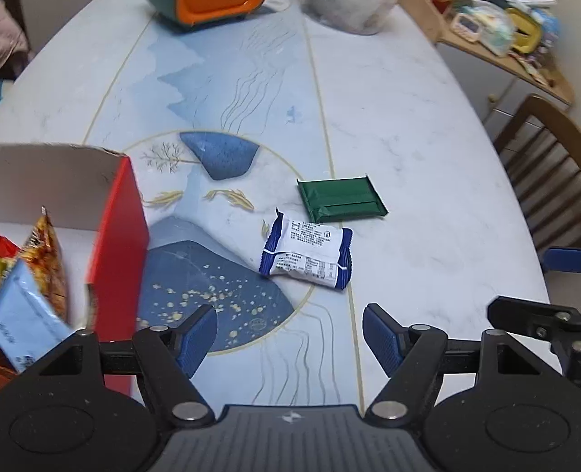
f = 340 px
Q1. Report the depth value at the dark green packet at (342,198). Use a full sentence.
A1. Measured from the camera, the dark green packet at (342,198) is 34.9 cm away.

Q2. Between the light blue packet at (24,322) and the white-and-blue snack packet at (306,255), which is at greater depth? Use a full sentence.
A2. Between the light blue packet at (24,322) and the white-and-blue snack packet at (306,255), the object deeper in the scene is the white-and-blue snack packet.

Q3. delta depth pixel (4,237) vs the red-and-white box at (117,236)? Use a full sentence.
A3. The depth gap between the red-and-white box at (117,236) and the farther pixel (4,237) is 3.0 cm.

